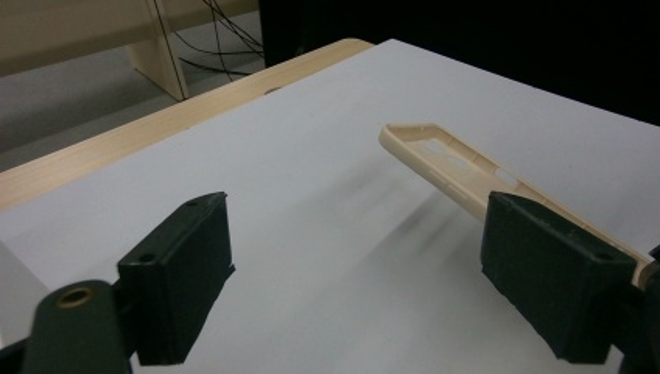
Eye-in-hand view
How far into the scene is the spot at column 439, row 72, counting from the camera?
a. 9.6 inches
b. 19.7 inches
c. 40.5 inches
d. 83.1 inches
b.
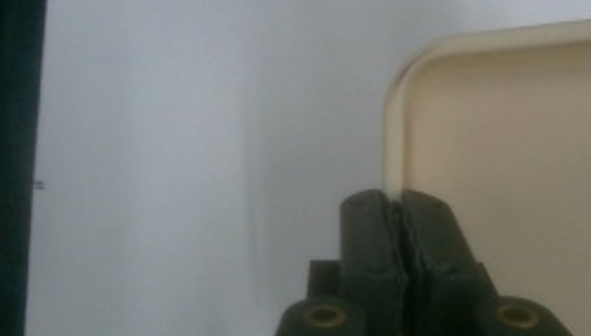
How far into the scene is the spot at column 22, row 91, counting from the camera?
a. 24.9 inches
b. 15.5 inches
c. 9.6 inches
c.
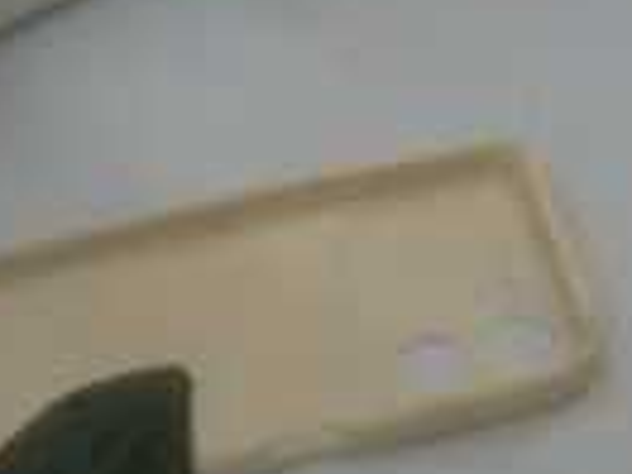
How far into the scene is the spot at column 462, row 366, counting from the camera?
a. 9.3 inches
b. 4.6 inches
a.
